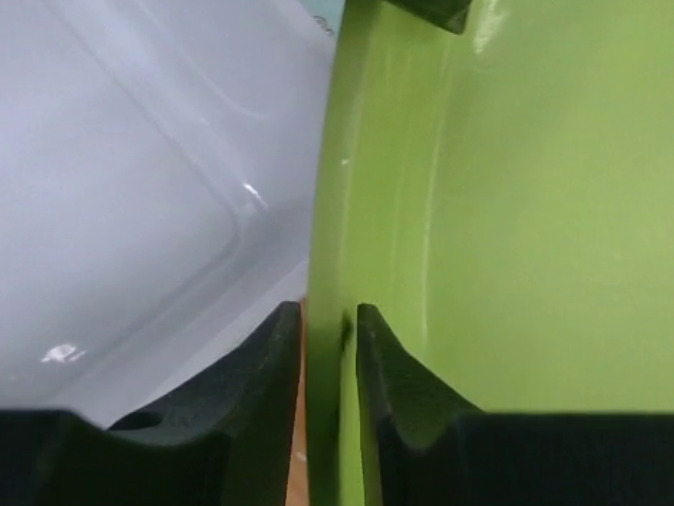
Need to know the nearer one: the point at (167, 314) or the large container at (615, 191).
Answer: The large container at (615, 191) is closer to the camera.
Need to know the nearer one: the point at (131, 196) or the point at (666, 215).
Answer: The point at (666, 215) is closer to the camera.
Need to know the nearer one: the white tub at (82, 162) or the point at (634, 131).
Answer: The point at (634, 131) is closer to the camera.
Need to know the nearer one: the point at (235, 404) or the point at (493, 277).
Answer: The point at (235, 404) is closer to the camera.
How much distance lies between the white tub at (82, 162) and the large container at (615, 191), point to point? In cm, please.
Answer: ~34.6 cm
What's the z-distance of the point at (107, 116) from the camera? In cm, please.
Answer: 41.0 cm, roughly.
